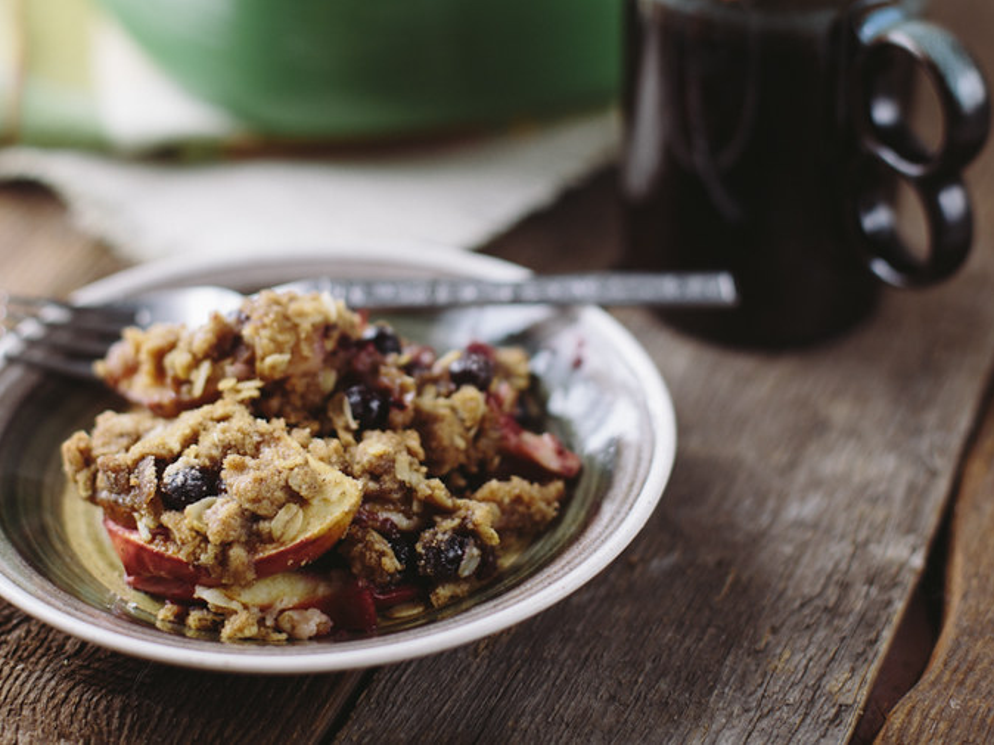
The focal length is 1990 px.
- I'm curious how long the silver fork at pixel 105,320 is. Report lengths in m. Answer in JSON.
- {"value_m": 0.183}
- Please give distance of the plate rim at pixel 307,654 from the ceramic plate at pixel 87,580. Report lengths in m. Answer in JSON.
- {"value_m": 0.063}
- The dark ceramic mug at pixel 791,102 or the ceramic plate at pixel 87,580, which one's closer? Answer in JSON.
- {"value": "ceramic plate"}
